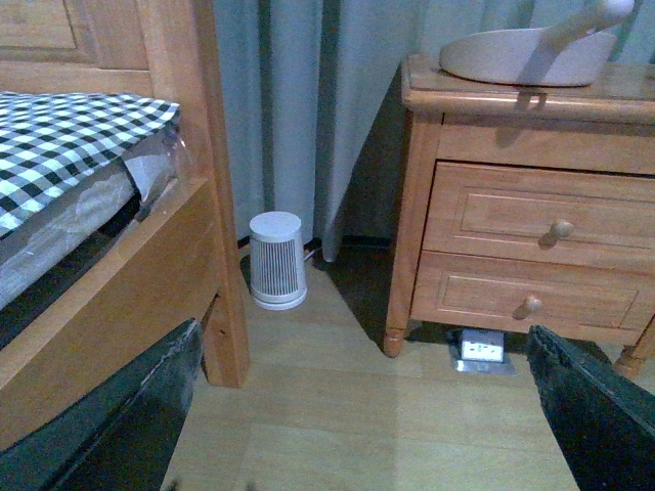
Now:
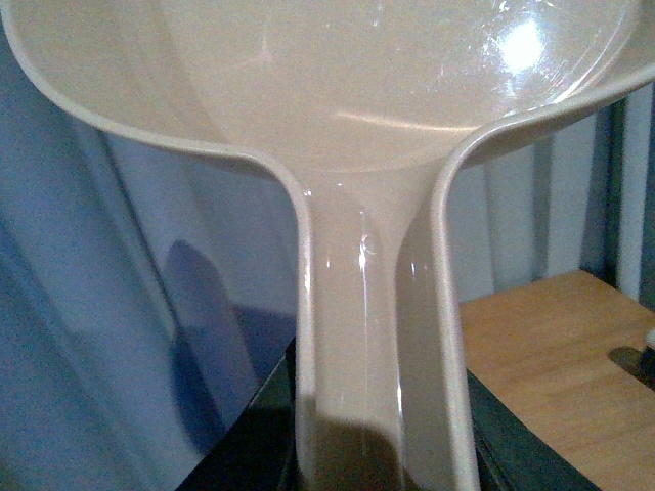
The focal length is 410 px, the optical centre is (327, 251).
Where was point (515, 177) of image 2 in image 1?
out of view
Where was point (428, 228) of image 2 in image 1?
out of view
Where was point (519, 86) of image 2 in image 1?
out of view
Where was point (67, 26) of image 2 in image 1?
out of view
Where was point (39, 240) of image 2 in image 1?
out of view
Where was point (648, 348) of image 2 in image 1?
out of view
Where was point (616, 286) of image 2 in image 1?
out of view
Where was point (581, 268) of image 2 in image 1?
out of view
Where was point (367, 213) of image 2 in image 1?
out of view
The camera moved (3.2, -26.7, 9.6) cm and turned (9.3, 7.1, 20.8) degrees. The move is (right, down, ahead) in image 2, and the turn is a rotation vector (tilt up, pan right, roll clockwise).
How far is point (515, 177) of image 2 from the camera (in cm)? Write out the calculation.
In image 1: out of view, so can't triangulate
Depth ≈ 58.3 cm
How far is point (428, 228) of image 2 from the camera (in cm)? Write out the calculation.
In image 1: out of view, so can't triangulate
Depth ≈ 7.5 cm
